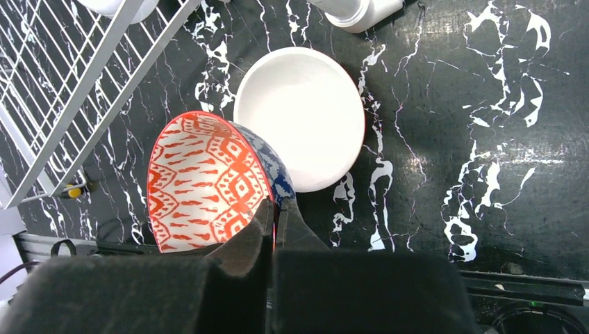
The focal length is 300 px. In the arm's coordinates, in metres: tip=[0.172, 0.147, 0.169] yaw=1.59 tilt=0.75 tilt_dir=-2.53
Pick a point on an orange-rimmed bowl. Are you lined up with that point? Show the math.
Orange-rimmed bowl: at (209, 186)
Where the gripper would land if it went straight down: (344, 160)
Gap right in the image ≈ -0.076 m
Gap up in the image ≈ -0.012 m
Image right, in the arm's axes = (cos(yaw), sin(yaw)) = (cos(1.59), sin(1.59)) = (-0.019, 1.000)
Image up, in the arm's axes = (-sin(yaw), cos(yaw)) = (-1.000, -0.019)
Move = gap right * image right + gap up * image up = -0.076 * (-0.019, 1.000) + (-0.012) * (-1.000, -0.019) = (0.013, -0.076) m
Target = tip + move = (0.172, 0.147) + (0.013, -0.076) = (0.185, 0.071) m
Distance to move = sqrt(0.013^2 + (-0.076)^2) = 0.077 m
Lined up (within 0.02 m)? 0.077 >= 0.02, so no
